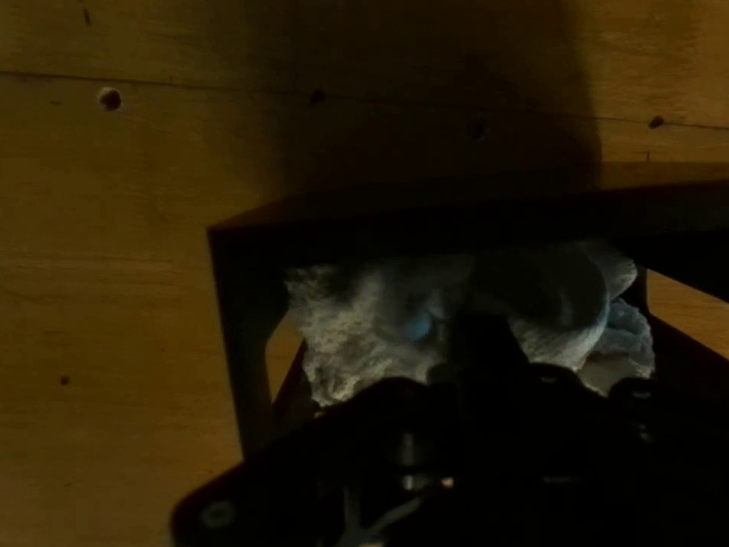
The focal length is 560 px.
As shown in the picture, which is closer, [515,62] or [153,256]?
[515,62]

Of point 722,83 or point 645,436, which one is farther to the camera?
point 722,83

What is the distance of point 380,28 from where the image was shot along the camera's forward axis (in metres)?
0.23

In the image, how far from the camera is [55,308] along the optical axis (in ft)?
0.87

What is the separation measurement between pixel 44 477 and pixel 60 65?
0.651 feet

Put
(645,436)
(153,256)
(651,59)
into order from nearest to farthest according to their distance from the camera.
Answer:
(645,436) < (651,59) < (153,256)

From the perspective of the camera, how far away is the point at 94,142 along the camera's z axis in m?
0.25

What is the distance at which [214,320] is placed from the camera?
0.864ft

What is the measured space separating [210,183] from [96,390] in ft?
0.39

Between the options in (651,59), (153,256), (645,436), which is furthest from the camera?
(153,256)

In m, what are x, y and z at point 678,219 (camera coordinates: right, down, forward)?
(0.071, -0.012, 0.124)

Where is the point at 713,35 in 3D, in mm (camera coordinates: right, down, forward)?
(144, -98, 226)

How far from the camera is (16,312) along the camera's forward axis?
0.27 m

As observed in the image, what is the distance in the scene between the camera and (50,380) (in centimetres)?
27.3

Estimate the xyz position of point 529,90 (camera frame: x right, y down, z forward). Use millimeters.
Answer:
(70, -78, 235)

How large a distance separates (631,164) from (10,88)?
258 mm

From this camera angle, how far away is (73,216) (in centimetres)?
25.6

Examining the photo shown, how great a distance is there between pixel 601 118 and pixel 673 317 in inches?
3.86

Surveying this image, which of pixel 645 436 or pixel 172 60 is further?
pixel 172 60

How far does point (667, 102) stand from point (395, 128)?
0.380ft

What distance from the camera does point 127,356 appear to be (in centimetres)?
26.9

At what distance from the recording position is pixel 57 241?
259 millimetres

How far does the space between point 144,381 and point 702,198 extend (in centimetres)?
24.5
